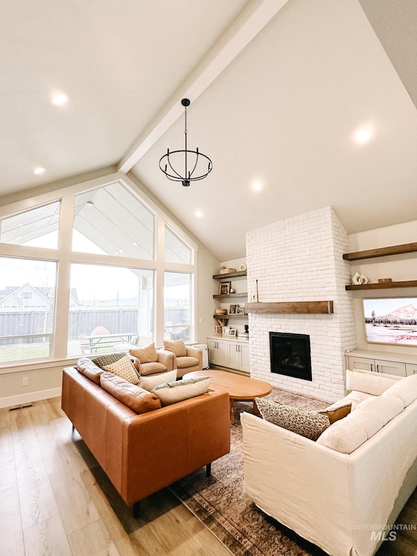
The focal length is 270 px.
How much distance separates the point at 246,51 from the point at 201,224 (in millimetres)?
3517

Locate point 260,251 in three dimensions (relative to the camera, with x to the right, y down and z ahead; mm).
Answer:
(1057, -532, 5453)

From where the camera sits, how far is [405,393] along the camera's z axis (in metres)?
2.04

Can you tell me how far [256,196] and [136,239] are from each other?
9.18ft

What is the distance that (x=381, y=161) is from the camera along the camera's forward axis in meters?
3.52

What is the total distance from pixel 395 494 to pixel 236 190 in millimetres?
4470

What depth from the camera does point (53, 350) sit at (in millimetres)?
4547

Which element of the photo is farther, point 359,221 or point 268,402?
point 359,221

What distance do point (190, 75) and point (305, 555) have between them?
4541 millimetres

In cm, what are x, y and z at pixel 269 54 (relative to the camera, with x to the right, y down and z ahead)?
(69, -253, 302)

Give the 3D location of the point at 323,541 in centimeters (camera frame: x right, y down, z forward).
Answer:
(62, 142, 144)

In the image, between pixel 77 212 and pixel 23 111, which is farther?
pixel 77 212

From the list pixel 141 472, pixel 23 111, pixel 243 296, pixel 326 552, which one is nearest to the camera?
pixel 326 552

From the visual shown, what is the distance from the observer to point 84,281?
511 centimetres

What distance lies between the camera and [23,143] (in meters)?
3.30

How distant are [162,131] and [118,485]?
14.4 ft

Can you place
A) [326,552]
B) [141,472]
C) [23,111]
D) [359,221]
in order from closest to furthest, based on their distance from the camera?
[326,552] → [141,472] → [23,111] → [359,221]

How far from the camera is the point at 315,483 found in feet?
4.82

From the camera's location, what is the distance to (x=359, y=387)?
297cm

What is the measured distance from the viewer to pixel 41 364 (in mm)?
4336

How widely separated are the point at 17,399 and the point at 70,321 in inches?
54.2

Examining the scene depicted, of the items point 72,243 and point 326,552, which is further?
point 72,243

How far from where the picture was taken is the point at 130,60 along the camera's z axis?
111 inches
